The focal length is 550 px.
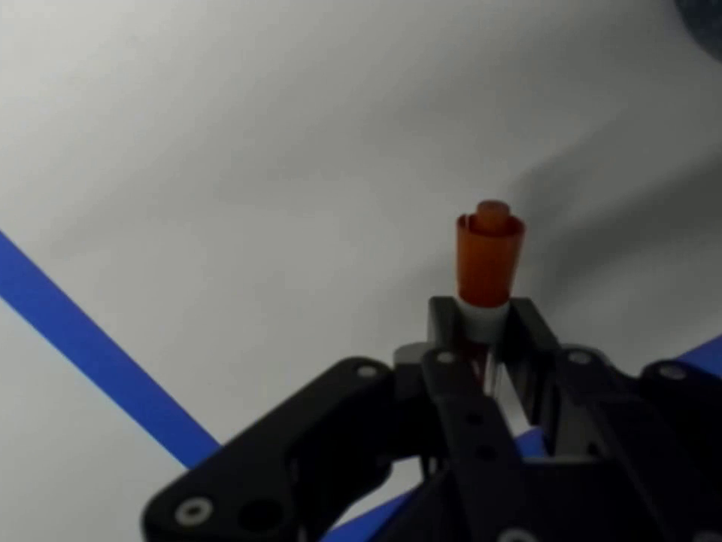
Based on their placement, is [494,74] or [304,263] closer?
[494,74]

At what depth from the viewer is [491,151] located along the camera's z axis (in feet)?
0.69

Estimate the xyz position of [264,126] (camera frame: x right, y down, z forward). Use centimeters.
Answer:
(-3.6, -5.4, 20.8)

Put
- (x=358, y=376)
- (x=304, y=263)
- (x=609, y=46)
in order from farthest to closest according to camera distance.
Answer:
(x=304, y=263) → (x=609, y=46) → (x=358, y=376)

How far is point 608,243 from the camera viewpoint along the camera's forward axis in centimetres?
22.7

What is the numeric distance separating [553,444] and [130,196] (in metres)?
0.18

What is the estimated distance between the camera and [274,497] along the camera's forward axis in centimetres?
8.7

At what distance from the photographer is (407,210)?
22.2 centimetres

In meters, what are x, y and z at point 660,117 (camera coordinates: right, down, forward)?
(0.113, -0.058, 0.204)

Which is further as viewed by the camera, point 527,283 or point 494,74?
point 527,283

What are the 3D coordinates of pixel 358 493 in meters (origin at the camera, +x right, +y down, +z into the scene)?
(-0.001, 0.048, 0.118)

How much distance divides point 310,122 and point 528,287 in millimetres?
114

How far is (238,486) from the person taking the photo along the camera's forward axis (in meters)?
0.09

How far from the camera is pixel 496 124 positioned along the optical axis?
0.21 meters

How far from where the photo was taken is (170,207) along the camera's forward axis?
0.732 ft

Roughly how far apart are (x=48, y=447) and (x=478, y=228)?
246 mm

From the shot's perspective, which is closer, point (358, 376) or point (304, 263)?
point (358, 376)

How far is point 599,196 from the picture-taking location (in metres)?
0.22

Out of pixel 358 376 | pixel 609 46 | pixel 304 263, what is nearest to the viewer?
pixel 358 376

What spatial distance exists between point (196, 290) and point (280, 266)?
0.04 meters

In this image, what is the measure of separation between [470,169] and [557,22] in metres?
0.06

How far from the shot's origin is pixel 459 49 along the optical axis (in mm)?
195

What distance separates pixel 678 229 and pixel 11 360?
0.30m
